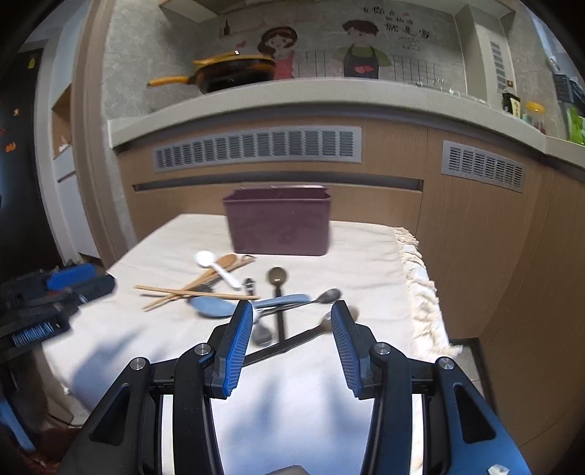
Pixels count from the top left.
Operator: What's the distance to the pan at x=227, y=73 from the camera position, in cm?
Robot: ~54.9 cm
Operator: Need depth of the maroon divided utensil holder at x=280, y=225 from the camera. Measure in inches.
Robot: ~14.9 in
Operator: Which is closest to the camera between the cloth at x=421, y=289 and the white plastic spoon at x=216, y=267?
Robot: the cloth
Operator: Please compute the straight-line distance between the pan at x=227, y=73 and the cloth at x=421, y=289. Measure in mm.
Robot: ~789 mm
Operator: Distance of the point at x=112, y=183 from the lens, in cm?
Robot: ~59.1 cm
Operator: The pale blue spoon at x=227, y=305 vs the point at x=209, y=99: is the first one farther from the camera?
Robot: no
